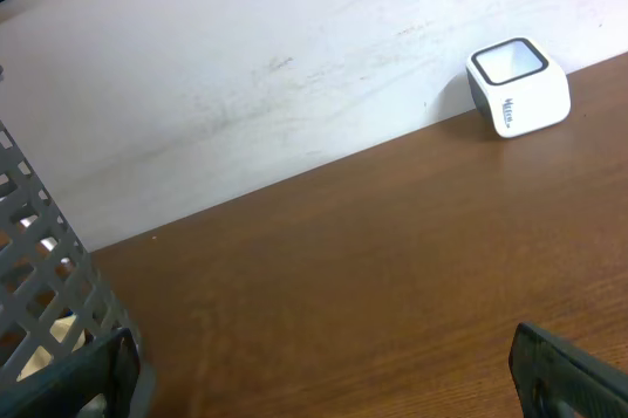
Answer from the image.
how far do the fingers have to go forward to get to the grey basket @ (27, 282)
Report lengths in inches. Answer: 5
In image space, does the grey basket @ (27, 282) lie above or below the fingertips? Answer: above
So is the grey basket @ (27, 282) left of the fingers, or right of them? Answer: left
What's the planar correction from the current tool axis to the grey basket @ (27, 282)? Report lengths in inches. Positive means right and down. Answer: -7, 3
